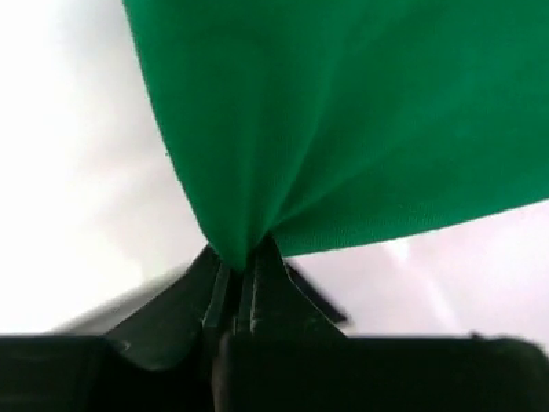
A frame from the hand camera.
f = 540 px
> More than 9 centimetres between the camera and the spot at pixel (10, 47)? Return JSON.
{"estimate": true}
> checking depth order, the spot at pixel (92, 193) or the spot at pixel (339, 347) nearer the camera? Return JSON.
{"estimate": "spot at pixel (339, 347)"}
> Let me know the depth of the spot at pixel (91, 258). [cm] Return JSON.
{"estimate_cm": 29.7}
